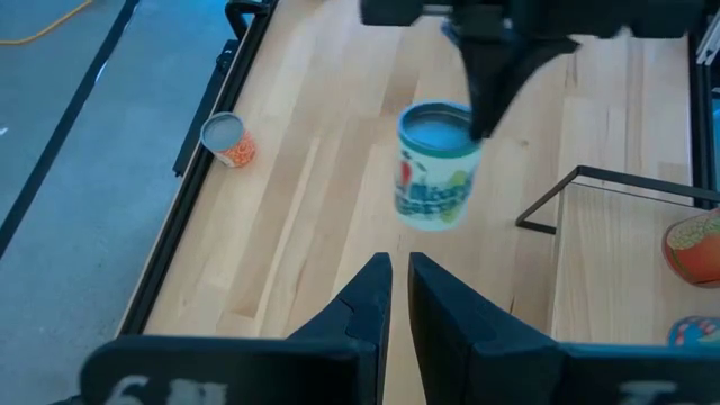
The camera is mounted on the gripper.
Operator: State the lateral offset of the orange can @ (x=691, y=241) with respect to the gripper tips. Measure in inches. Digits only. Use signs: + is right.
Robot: 11.1
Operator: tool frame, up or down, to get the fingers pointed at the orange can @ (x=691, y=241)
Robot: down
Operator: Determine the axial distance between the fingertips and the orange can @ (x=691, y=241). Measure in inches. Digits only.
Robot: 7.7
